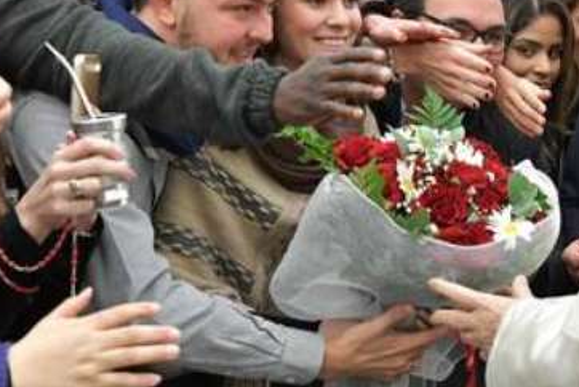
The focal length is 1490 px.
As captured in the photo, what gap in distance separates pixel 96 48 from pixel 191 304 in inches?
20.6

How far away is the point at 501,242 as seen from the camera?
9.43 ft

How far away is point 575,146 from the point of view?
173 inches

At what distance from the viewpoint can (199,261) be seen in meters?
3.12

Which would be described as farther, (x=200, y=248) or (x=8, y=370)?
(x=200, y=248)

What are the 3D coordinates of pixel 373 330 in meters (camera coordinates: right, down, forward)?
(0.17, 0.28, 3.09)

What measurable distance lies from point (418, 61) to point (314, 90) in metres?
0.91

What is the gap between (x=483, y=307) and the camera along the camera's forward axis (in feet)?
9.70

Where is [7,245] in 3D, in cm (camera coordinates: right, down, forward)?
(-48, 9, 259)

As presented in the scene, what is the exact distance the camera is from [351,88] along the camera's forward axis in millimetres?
2672

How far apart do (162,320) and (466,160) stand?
2.18 feet

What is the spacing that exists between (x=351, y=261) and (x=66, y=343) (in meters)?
1.01

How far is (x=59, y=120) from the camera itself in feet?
9.71

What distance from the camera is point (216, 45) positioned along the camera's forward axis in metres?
3.23

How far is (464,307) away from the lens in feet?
9.83

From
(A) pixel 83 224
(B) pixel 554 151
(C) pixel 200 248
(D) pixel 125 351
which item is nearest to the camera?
(D) pixel 125 351

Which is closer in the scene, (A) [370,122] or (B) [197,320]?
(B) [197,320]

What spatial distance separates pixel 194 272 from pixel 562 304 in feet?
2.49

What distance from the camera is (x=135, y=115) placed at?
2.91 metres

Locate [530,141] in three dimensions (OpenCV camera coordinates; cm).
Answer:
(69, -15, 424)

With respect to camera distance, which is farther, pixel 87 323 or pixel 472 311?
pixel 472 311

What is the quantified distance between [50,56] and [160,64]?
0.83 feet

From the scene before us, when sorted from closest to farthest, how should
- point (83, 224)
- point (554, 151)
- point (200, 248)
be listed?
point (83, 224) → point (200, 248) → point (554, 151)
